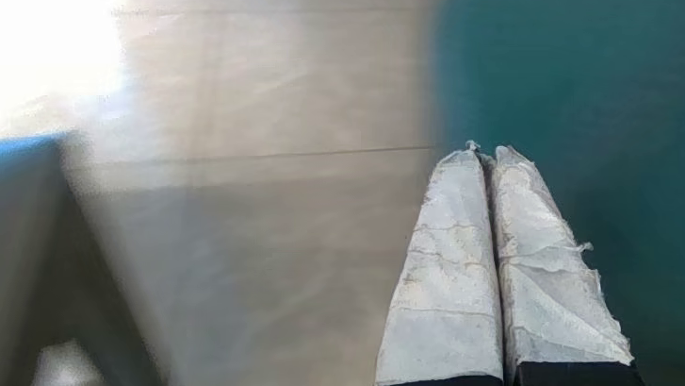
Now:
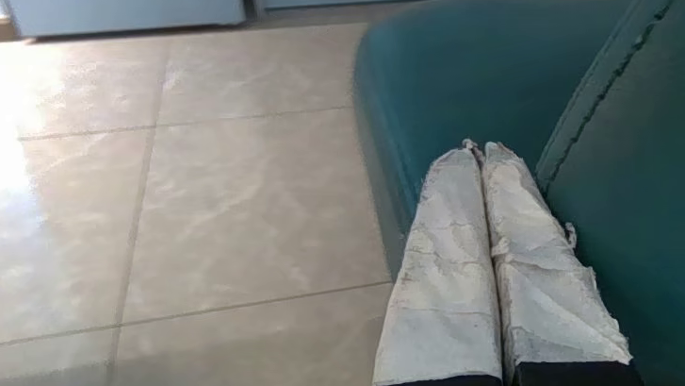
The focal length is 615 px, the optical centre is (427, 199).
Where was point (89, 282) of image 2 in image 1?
[173, 127]
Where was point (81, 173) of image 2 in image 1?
[159, 43]
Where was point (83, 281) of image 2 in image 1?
[168, 126]
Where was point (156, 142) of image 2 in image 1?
[222, 24]
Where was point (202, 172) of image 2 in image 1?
[263, 52]
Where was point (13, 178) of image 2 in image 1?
[106, 44]
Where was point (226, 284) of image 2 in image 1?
[287, 139]
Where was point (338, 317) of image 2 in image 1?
[379, 171]
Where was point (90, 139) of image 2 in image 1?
[165, 17]
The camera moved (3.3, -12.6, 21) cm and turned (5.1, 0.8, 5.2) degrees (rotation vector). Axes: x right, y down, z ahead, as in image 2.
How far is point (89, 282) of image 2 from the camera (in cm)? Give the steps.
Same point in image 1: (173, 127)
Lens distortion: small
Without the rotation = (173, 127) rotated by (-5.1, -0.8, -5.2) degrees = (161, 205)
Shift in y = 205 - 282 = -77 px
Pixels from centre = 205 - 199 = 6 px
Depth = (focal length * move down - pixels from centre * move ahead) / shift = (615 * (-12.6) - 6 * 21) / (-77) = (-7749 - 126) / (-77) = -7875 / (-77) = 102.3 cm
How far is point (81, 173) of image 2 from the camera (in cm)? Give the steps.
Same point in image 1: (159, 43)
Lens distortion: small
Without the rotation = (159, 43) rotated by (-5.1, -0.8, -5.2) degrees = (143, 124)
Shift in x = 143 - 81 = 62 px
Pixels from centre = 143 - 427 = -284 px
Depth = (focal length * move right - pixels from centre * move ahead) / shift = (615 * 3.3 - (-284) * 21) / 62 = (2029.5 - (-5964)) / 62 = 7993.5 / 62 = 128.9 cm
